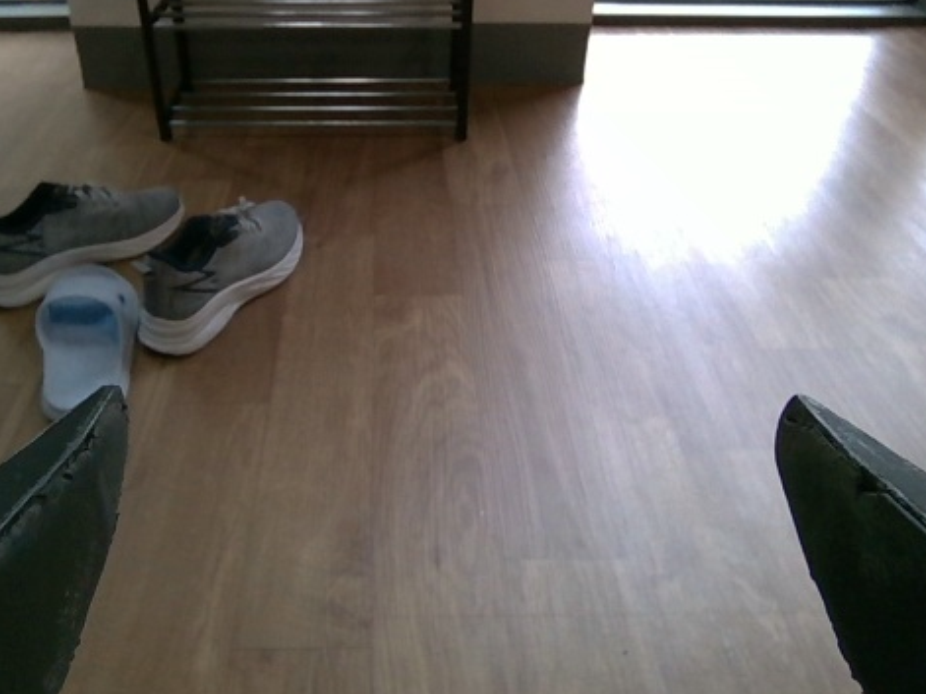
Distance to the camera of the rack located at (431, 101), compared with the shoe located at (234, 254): farther.
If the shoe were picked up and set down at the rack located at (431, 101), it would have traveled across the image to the right.
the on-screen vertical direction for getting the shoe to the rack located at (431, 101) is up
